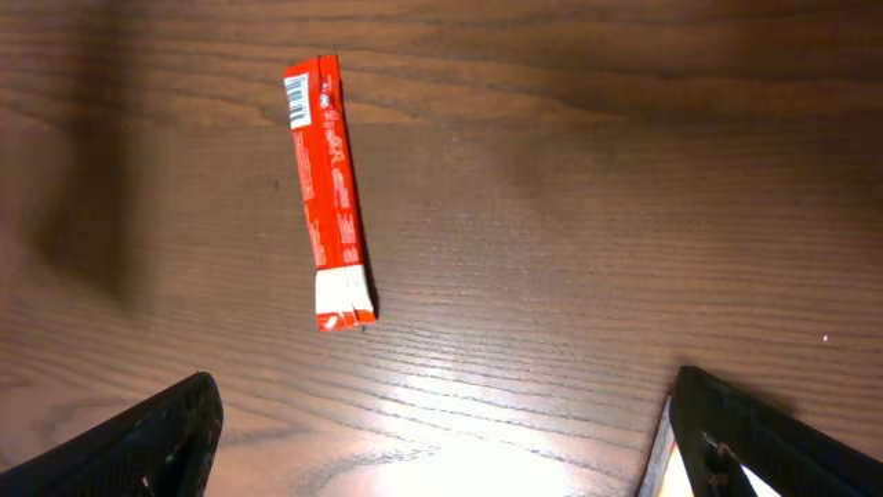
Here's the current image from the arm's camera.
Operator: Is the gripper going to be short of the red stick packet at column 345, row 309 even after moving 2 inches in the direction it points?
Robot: Yes
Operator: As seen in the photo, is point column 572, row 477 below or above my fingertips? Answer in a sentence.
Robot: In the photo, point column 572, row 477 is below the fingertips.
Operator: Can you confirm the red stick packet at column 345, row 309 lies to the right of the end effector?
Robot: No
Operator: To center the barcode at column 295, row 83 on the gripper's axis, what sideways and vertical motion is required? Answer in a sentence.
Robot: Aligning the claw with the barcode at column 295, row 83 in gripper coordinates takes 3.3 inches left and 1.9 inches up.
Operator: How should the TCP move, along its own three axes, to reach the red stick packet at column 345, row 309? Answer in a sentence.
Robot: It's 2.1 inches left, 2.6 inches down and 5.6 inches forward in the gripper's frame.
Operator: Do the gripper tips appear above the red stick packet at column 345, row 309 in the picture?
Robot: No.
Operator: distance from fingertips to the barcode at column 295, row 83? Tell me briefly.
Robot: My estimate: 8.9 inches.
